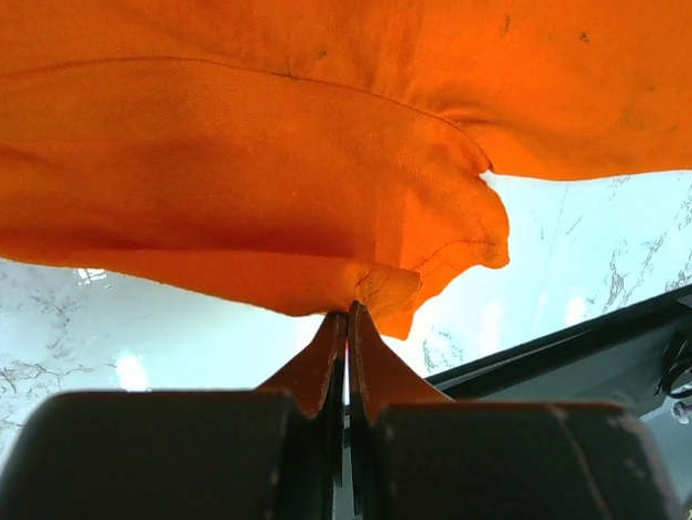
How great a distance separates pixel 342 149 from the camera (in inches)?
6.12

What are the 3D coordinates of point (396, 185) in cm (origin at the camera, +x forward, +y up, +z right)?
(17.0, 2.9, 2.0)

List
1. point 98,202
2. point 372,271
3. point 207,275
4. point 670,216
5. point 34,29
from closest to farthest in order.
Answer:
1. point 34,29
2. point 98,202
3. point 207,275
4. point 372,271
5. point 670,216

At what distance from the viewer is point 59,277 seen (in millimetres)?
140

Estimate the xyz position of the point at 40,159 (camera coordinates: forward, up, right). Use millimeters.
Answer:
(122, 29, -87)

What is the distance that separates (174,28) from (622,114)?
0.654ft

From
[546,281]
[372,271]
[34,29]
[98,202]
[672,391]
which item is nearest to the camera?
[34,29]

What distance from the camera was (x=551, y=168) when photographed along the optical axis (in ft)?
0.648

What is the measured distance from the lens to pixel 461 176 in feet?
0.576

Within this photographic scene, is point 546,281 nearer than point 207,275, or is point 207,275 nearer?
point 207,275

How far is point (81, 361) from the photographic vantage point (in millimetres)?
157

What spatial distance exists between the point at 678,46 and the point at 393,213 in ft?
0.528

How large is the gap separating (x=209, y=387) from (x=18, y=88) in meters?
0.126

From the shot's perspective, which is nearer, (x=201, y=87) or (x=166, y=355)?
(x=201, y=87)

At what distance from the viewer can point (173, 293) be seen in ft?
0.521

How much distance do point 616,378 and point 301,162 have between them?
1.073 feet

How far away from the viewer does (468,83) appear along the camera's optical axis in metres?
0.162

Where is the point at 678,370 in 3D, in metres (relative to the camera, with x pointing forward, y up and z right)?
(0.366, -0.096, 0.289)

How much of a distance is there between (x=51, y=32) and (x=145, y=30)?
0.023 metres

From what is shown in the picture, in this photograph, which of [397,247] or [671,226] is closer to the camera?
[397,247]

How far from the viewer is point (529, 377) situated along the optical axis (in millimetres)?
289

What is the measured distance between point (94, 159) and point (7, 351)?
74mm

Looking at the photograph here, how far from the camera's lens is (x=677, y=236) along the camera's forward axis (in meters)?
0.284
